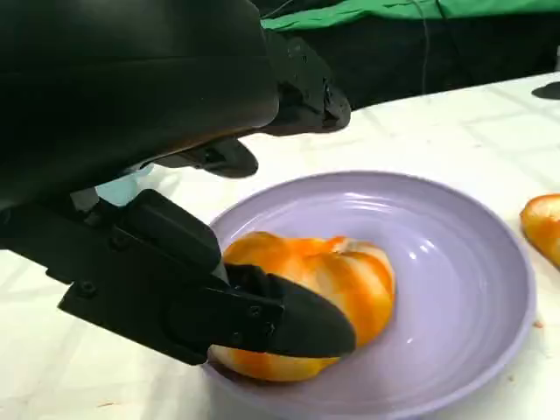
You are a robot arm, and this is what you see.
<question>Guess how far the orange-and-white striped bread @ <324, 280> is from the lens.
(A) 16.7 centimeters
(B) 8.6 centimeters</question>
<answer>A</answer>
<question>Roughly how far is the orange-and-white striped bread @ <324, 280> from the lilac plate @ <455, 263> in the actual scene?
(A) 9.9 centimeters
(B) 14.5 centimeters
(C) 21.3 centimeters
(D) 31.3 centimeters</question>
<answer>A</answer>
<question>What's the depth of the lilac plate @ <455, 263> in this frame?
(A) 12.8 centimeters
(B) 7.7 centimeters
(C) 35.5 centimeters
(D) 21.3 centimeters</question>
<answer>D</answer>
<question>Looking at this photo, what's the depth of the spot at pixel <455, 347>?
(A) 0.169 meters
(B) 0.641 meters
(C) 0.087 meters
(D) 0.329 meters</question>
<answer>A</answer>
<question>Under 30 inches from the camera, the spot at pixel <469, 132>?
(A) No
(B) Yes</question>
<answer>B</answer>
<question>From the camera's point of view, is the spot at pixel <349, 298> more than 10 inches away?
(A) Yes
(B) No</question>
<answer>B</answer>
